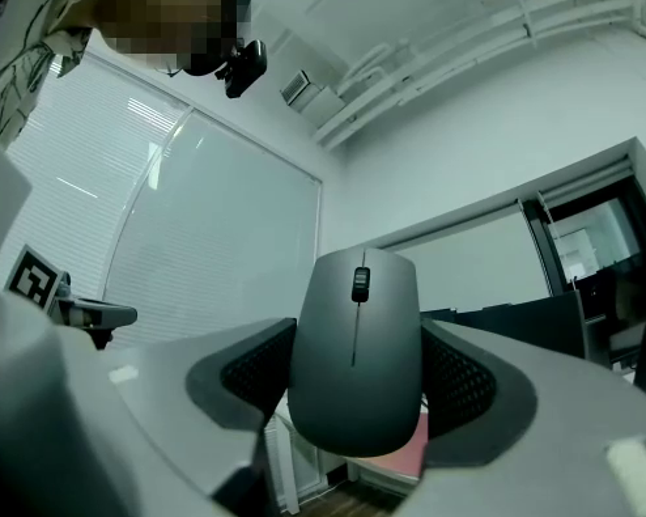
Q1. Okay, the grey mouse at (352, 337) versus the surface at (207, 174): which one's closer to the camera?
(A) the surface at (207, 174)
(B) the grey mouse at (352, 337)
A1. B

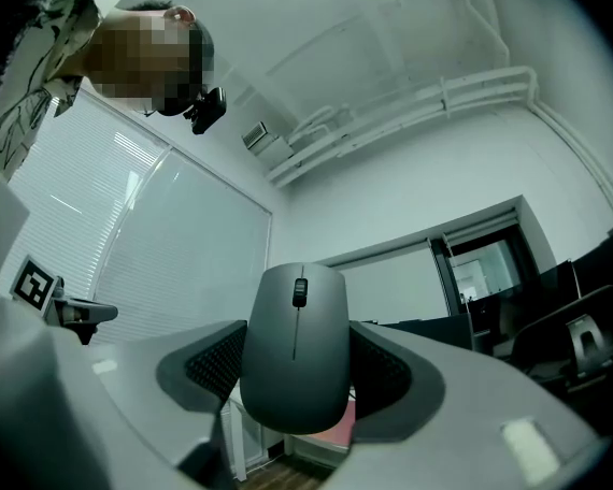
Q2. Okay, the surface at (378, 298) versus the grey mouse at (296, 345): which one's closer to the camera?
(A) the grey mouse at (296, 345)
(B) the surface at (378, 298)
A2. A

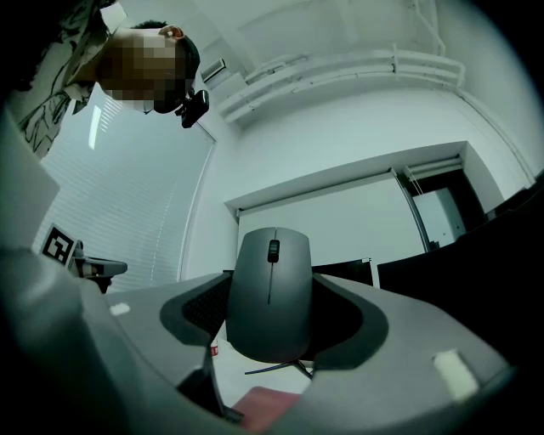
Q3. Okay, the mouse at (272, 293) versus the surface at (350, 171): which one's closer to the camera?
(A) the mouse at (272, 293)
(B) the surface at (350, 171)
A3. A

